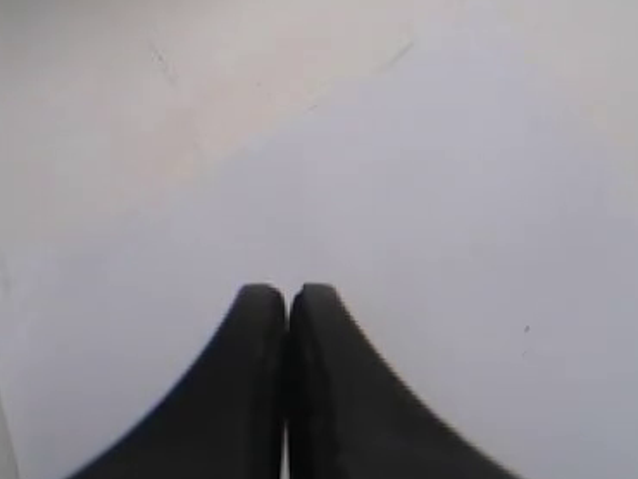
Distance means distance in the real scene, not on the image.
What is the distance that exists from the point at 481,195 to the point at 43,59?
21.5cm

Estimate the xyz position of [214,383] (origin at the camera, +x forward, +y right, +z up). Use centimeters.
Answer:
(8.9, -1.1, -1.5)

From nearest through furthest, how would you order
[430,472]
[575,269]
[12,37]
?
[430,472], [575,269], [12,37]

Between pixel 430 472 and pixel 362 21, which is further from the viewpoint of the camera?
pixel 362 21

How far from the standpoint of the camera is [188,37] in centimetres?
36.9

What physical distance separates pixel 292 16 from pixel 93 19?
10.0 centimetres

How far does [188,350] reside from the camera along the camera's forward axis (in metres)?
0.304

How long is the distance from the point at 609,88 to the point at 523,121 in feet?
0.105

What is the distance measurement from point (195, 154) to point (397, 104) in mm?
84

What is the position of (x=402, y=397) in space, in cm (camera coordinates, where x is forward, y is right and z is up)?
(8.8, 0.8, -1.6)

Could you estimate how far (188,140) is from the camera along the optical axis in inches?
13.56

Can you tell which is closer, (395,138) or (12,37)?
(395,138)

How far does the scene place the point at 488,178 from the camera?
0.304 m

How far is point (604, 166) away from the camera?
11.64 inches

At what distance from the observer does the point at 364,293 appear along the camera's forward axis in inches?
11.68

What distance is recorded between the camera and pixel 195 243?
0.322m

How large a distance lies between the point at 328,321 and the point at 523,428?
7.04 inches

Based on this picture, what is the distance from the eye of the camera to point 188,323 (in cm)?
30.9

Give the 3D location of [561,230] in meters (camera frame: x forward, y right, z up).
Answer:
(0.290, 0.080, 0.004)

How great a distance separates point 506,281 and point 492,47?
97mm

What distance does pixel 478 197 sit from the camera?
0.302 m

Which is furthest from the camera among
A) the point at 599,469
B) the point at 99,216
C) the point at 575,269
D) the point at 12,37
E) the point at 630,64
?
the point at 12,37

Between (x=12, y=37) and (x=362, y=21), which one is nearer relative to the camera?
(x=362, y=21)
